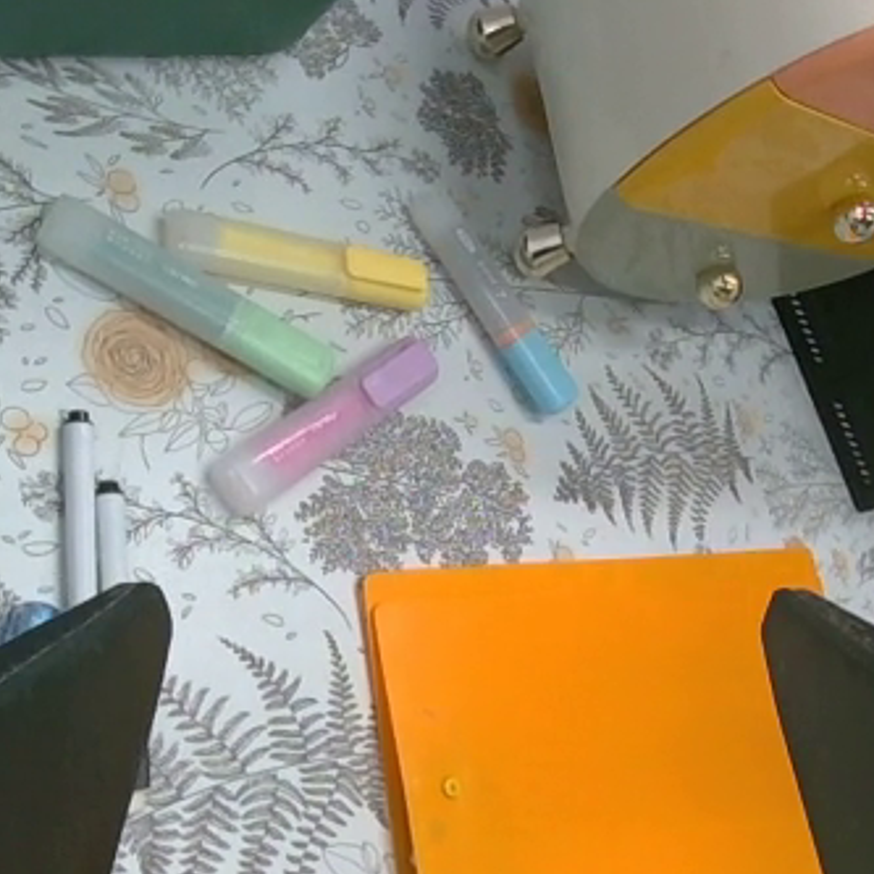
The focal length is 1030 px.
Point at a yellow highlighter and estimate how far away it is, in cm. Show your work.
Pixel: (234, 250)
Endpoints: (162, 235), (427, 291)
Size in the image = √((427 − 162)² + (291 − 235)²) = 271 px
Real size ≈ 11.5 cm
Distance from the camera = focal length × real size / size in the image = 1030 × 11.5 / 271 = 43.7 cm
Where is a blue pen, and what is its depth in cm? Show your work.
Pixel: (531, 358)
Endpoints: (418, 197), (563, 407)
Size in the image = √((563 − 418)² + (407 − 197)²) = 255 px
Real size ≈ 11.8 cm
Distance from the camera = focal length × real size / size in the image = 1030 × 11.8 / 255 = 47.7 cm
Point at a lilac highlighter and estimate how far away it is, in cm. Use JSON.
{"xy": [287, 450], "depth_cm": 39.4}
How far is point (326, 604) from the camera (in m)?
0.403
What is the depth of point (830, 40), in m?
0.354
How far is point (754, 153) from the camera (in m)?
0.405
